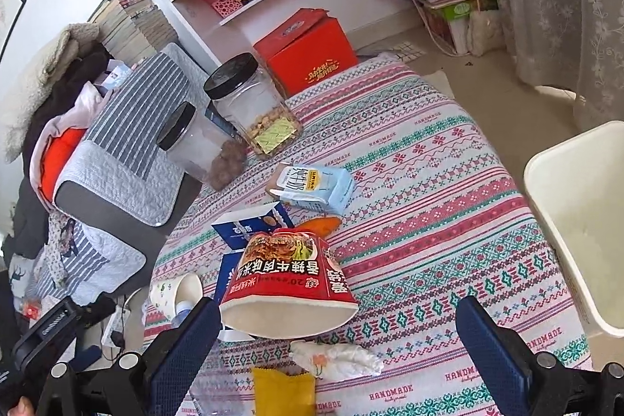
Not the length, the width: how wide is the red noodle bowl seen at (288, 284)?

Roughly 11.9 centimeters.

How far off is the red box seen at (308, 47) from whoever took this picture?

Maybe 78.3 centimeters.

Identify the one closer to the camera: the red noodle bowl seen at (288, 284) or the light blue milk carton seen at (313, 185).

Pretty sure it's the red noodle bowl.

